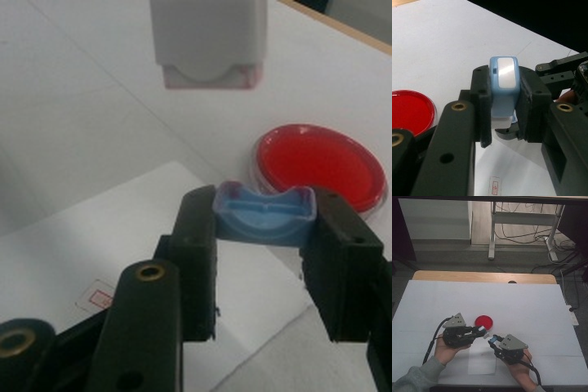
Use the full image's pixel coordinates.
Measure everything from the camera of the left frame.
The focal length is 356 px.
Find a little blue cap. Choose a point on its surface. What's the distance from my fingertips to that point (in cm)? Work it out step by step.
Where the fingertips would meet: at (256, 216), depth ≈ 11.2 cm
Little blue cap: at (264, 214), depth ≈ 8.1 cm
Ahead = object depth − fingertip depth = 8.1 − 11.2 = -3.1 cm
Right of the fingertips ≈ -0.1 cm
Down from the fingertips ≈ -0.2 cm
Total distance = √(ahead² + right² + down²) = √((-3.1)² + (-0.1)² + (-0.2)²) = 3.1 cm
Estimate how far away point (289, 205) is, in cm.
8.2
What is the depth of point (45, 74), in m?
0.25
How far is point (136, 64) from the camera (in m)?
0.28
